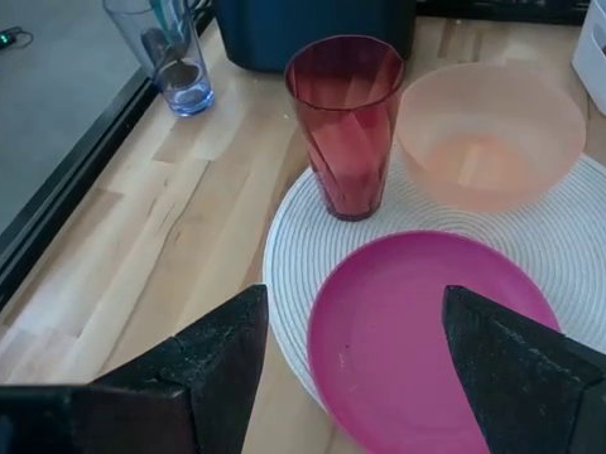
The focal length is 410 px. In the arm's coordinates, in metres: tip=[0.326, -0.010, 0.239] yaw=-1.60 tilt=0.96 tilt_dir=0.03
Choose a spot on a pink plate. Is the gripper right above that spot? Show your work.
Pink plate: at (381, 363)
Going straight down, the gripper lands at: (359, 436)
Offset right in the image ≈ 0.020 m
Offset up in the image ≈ 0.055 m
Image right, in the arm's axes = (cos(yaw), sin(yaw)) = (cos(-1.60), sin(-1.60)) = (-0.029, -1.000)
Image up, in the arm's axes = (-sin(yaw), cos(yaw)) = (1.000, -0.029)
Move = offset right · image right + offset up · image up = 0.020 · (-0.029, -1.000) + 0.055 · (1.000, -0.029) = (0.054, -0.022) m
Target = tip + move = (0.326, -0.010) + (0.054, -0.022) = (0.380, -0.032) m
Length of the move = √(0.054² + (-0.022)²) = 0.058 m
Lined up (within 0.02 m)? 0.058 ≥ 0.02, so no
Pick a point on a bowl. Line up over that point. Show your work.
Bowl: at (490, 125)
Going straight down, the gripper lands at: (359, 436)
Offset right in the image ≈ 0.162 m
Offset up in the image ≈ 0.311 m
Image right, in the arm's axes = (cos(yaw), sin(yaw)) = (cos(-1.60), sin(-1.60)) = (-0.029, -1.000)
Image up, in the arm's axes = (-sin(yaw), cos(yaw)) = (1.000, -0.029)
Move = offset right · image right + offset up · image up = 0.162 · (-0.029, -1.000) + 0.311 · (1.000, -0.029) = (0.306, -0.171) m
Target = tip + move = (0.326, -0.010) + (0.306, -0.171) = (0.632, -0.181) m
Length of the move = √(0.306² + (-0.171)²) = 0.351 m
Already lined up (within 0.02 m)? 0.351 ≥ 0.02, so no
